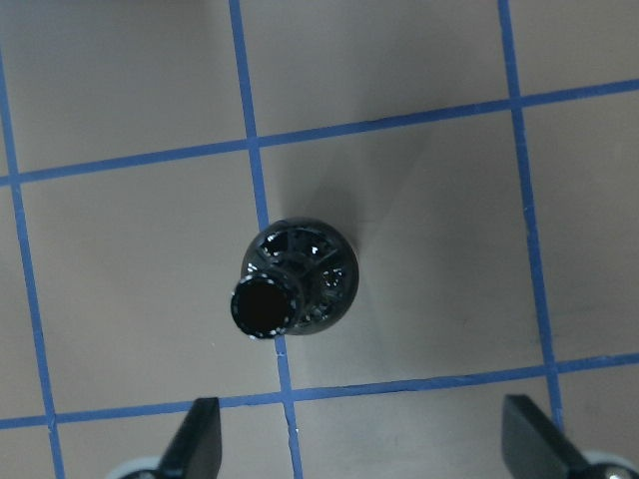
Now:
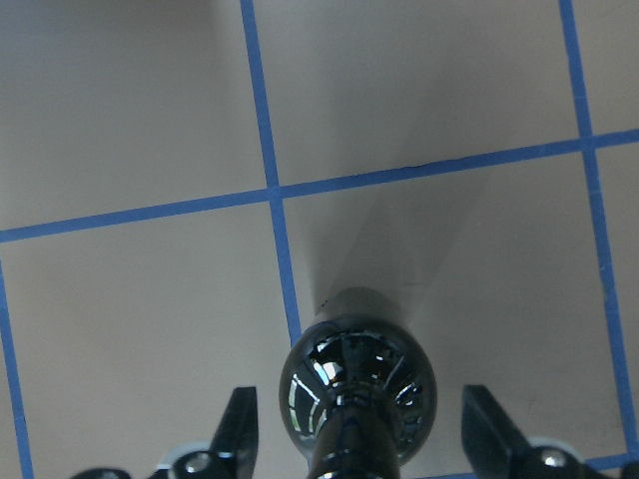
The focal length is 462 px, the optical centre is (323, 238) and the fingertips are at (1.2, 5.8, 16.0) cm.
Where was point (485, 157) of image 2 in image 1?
[430, 113]
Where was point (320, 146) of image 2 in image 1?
[292, 103]
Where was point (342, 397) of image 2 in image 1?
[280, 260]
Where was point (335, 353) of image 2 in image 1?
[283, 243]
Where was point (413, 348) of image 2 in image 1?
[346, 248]
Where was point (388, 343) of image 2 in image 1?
[326, 239]
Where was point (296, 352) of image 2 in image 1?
[253, 242]
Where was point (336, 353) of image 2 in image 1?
[283, 243]
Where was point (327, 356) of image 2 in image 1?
[276, 246]
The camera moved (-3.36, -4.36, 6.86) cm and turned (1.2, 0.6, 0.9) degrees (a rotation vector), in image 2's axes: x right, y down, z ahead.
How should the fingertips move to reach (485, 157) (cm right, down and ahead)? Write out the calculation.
In image 1: (430, 113)
Lens distortion: small
With the camera's turn undone = (430, 113) rotated by (-1.2, -0.6, -0.9) degrees = (422, 122)
Shift in x = 422 - 485 = -63 px
Pixels from centre = 422 - 323 = 99 px
Depth = (focal length * move right - pixels from centre * move ahead) / shift = (462 * (-3.36) - 99 * 6.86) / (-63) = (-1552.32 - 679.14) / (-63) = -2231.46 / (-63) = 35.4 cm
Right of the camera = (x - centre x) * depth / focal length = (485 - 323) * 35.4 / 462 = 12.4 cm
Down from the camera = (y - centre y) * depth / focal length = (157 - 238) * 35.4 / 462 = -6.2 cm
Offset = (right, down, depth) - fingertips = (12.4, -6.2, 35.4) - (1.2, 5.8, 16.0) = (11.2, -12.0, 19.4) cm
Between the fingers? no
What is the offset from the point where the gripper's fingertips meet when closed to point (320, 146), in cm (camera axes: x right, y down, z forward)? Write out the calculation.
In image 1: (292, 103)
Lens distortion: small
With the camera's turn undone = (292, 103) rotated by (-1.2, -0.6, -0.9) degrees = (285, 114)
Shift in x = 285 - 320 = -35 px
Pixels from centre = 285 - 323 = -38 px
Depth = (focal length * move right - pixels from centre * move ahead) / shift = (462 * (-3.36) - (-38) * 6.86) / (-35) = (-1552.32 - (-260.68)) / (-35) = -1291.64 / (-35) = 36.9 cm
Right of the camera = (x - centre x) * depth / focal length = (320 - 323) * 36.9 / 462 = -0.2 cm
Down from the camera = (y - centre y) * depth / focal length = (146 - 238) * 36.9 / 462 = -7.3 cm
Offset = (right, down, depth) - fingertips = (-0.2, -7.3, 36.9) - (1.2, 5.8, 16.0) = (-1.4, -13.1, 20.9) cm
Between the fingers? no
